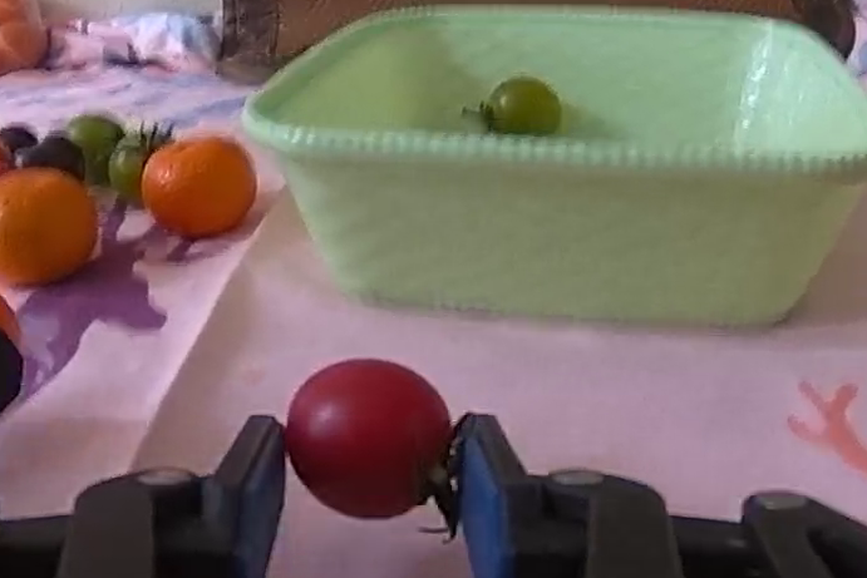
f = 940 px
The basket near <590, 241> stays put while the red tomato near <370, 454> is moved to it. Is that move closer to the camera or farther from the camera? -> Farther.
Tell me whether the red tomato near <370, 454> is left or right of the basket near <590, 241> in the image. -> Left.
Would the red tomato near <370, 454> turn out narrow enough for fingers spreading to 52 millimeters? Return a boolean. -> True
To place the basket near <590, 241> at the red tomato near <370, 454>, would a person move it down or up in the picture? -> Down.
